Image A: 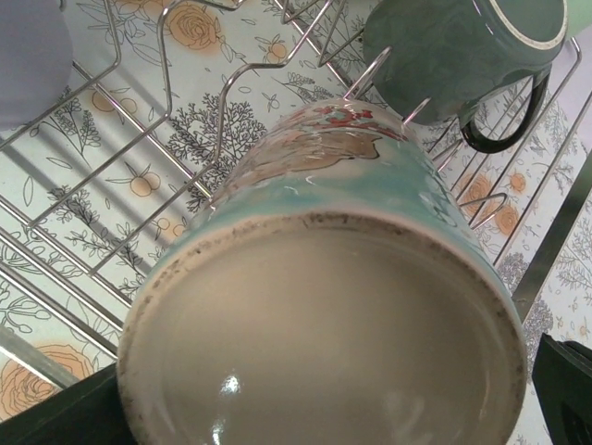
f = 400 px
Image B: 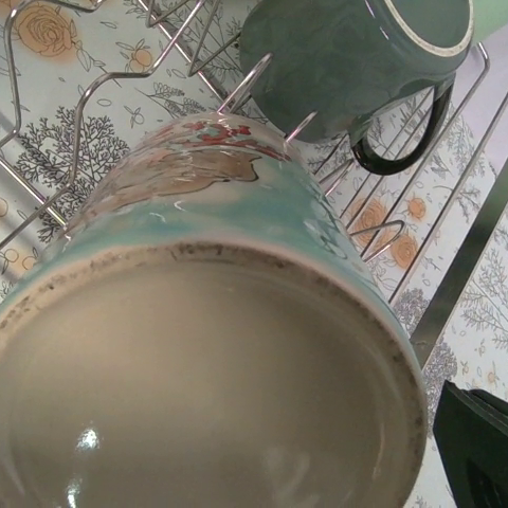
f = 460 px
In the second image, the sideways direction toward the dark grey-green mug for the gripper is right.
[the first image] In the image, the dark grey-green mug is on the right.
